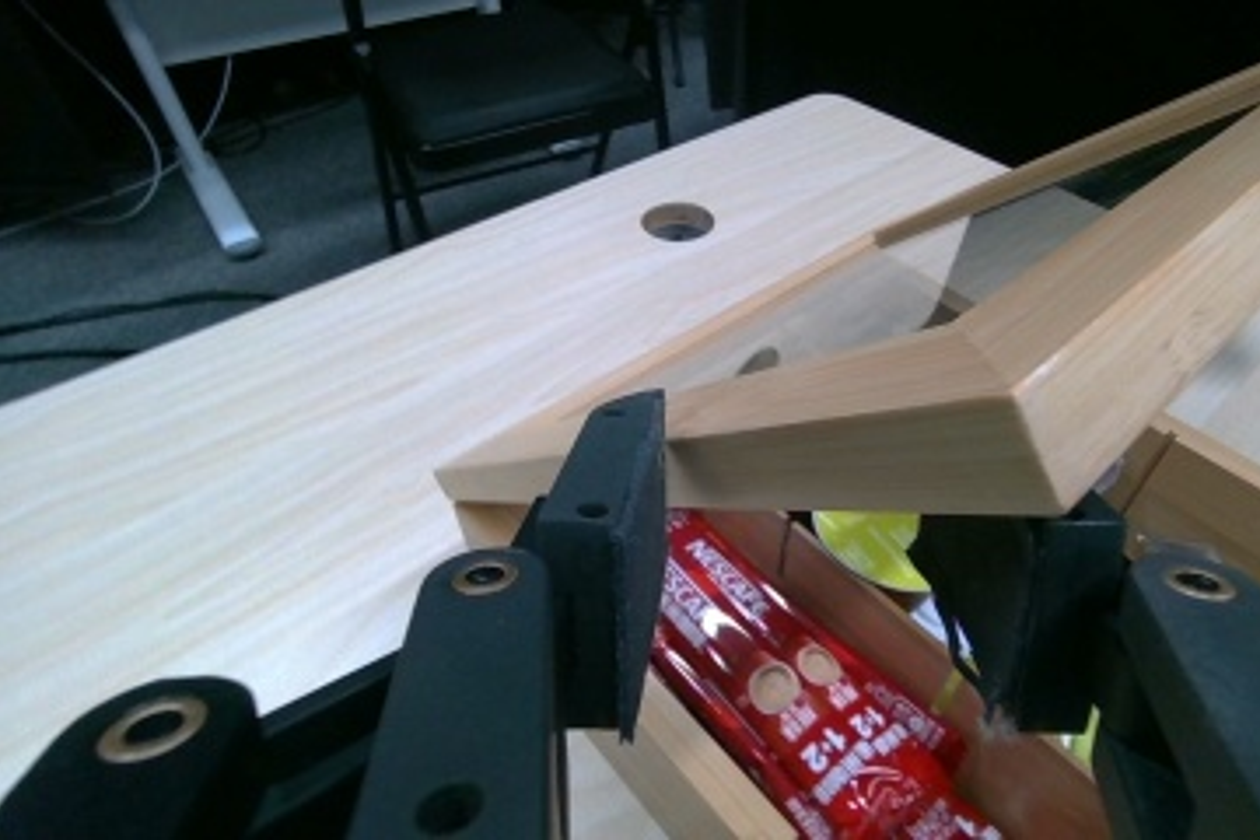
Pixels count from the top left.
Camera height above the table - 0.278m
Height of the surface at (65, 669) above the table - 0.000m
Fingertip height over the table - 0.192m
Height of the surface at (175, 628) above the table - 0.000m
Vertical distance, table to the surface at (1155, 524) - 0.034m
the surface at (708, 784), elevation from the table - 0.079m
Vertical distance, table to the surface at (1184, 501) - 0.052m
